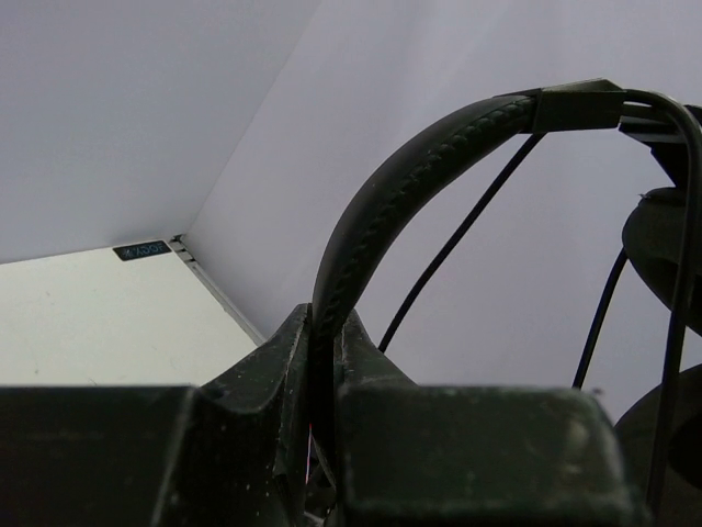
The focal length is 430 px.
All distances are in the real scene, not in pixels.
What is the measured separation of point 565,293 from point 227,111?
1.982 ft

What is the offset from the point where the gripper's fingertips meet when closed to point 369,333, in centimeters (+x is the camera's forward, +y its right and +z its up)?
(61.5, 5.2, -9.9)

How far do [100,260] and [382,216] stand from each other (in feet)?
2.393

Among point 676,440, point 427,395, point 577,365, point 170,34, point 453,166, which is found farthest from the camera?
point 577,365

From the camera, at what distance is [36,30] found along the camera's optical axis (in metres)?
0.426

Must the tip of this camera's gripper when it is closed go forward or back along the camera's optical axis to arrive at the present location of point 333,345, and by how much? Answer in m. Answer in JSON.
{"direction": "back", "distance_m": 0.043}

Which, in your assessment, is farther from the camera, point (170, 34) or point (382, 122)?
point (382, 122)

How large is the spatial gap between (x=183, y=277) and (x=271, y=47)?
0.428 meters

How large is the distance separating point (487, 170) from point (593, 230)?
16.6 cm

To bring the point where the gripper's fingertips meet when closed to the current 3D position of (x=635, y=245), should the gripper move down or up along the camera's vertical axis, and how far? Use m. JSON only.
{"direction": "up", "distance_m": 0.024}

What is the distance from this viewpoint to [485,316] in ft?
2.207

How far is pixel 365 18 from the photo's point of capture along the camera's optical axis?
2.182ft

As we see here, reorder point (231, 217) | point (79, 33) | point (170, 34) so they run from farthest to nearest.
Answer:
point (231, 217)
point (170, 34)
point (79, 33)

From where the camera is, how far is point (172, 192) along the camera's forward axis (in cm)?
77.4

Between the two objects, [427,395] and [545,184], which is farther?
[545,184]

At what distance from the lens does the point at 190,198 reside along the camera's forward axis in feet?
2.710

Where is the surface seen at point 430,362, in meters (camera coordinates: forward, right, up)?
(0.727, 0.148, -0.161)

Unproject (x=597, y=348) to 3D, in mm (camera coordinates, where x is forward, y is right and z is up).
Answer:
(609, 363, -115)

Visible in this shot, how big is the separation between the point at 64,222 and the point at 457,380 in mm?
661

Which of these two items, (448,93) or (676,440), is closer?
(676,440)

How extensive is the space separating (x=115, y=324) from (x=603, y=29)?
78.1 centimetres

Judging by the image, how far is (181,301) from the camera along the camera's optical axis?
0.754 metres

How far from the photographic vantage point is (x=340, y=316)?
0.113 meters

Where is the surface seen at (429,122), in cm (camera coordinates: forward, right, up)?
(65.3, 13.2, 22.1)

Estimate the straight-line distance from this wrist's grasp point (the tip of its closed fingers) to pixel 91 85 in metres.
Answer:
0.522

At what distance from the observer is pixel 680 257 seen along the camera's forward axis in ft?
0.425

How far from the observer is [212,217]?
34.19 inches
